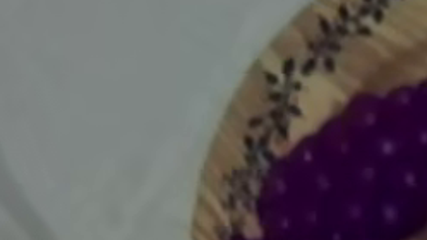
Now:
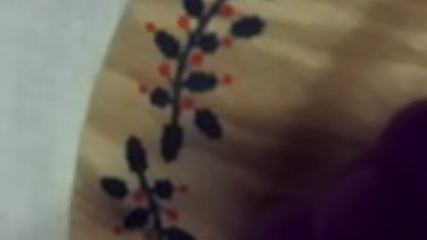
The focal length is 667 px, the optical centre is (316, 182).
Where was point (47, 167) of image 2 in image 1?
[227, 64]
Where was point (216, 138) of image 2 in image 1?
[329, 76]
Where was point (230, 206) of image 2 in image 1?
[323, 108]
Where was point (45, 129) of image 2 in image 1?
[234, 46]
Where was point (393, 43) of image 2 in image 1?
[423, 61]
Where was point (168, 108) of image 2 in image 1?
[311, 55]
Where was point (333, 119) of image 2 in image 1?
[386, 83]
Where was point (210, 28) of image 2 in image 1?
[344, 28]
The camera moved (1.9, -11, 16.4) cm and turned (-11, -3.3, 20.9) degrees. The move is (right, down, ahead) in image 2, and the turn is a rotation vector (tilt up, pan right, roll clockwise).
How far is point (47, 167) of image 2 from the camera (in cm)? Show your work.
Same point in image 1: (227, 64)
Lens distortion: too large to triangulate
Depth by eye ~ 18.8 cm
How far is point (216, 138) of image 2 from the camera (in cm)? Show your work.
Same point in image 1: (329, 76)
Lens distortion: small
Corrected for the turn = (329, 76) rotated by (11, 3.3, -20.9) degrees = (304, -63)
Parallax in y = -63 - 138 = -201 px
Pixels from centre = -63 - 182 = -245 px
Depth = (focal length * move down - pixels from centre * move ahead) / parallax = (667 * (-11) - (-245) * 16.4) / (-201) = (-7337 - (-4018)) / (-201) = -3319 / (-201) = 16.5 cm
